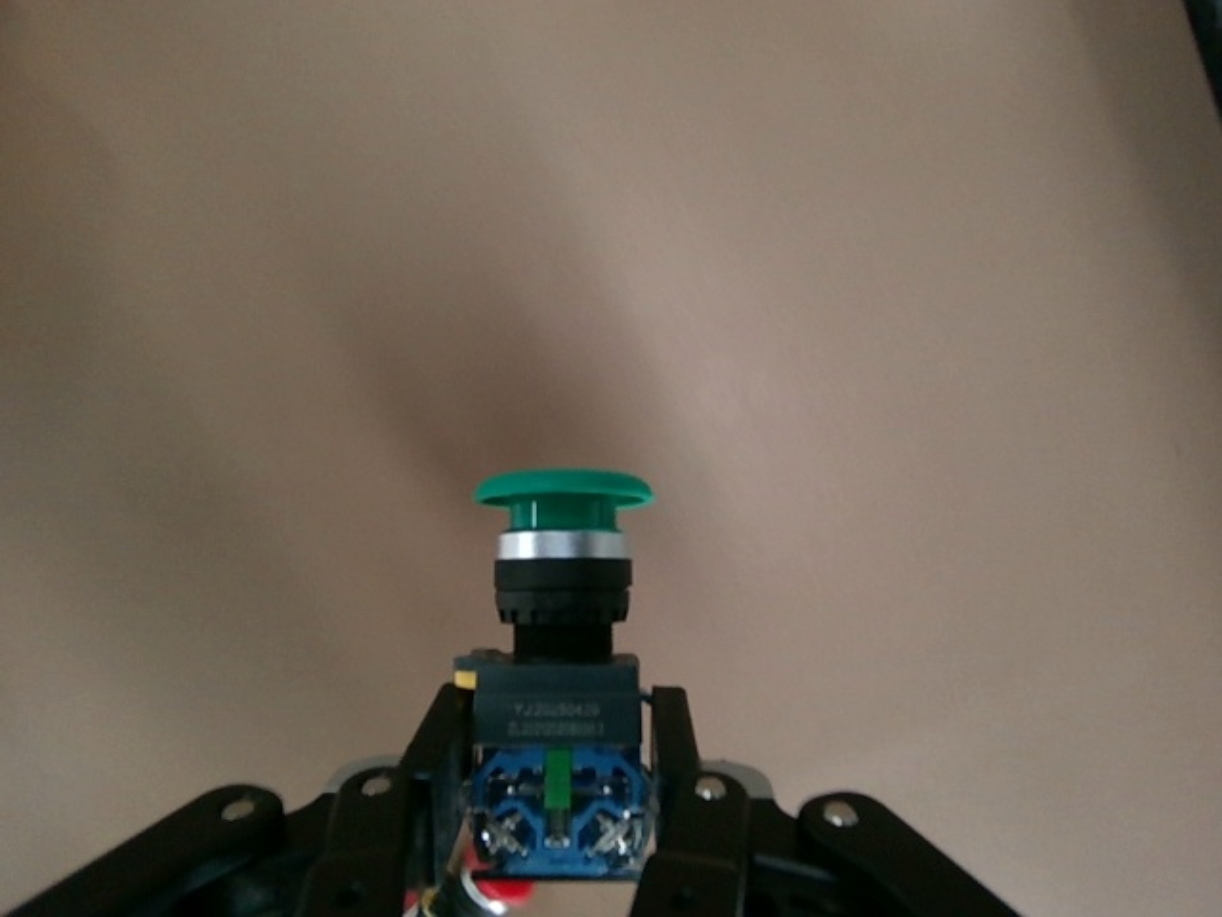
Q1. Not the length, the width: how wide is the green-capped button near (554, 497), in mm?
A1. The green-capped button near (554, 497) measures 12 millimetres across.

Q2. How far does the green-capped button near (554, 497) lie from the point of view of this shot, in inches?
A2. From where the picture was taken, the green-capped button near (554, 497) is about 6.1 inches away.

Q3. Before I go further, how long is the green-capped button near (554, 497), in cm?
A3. The estimated length of the green-capped button near (554, 497) is 3.7 centimetres.

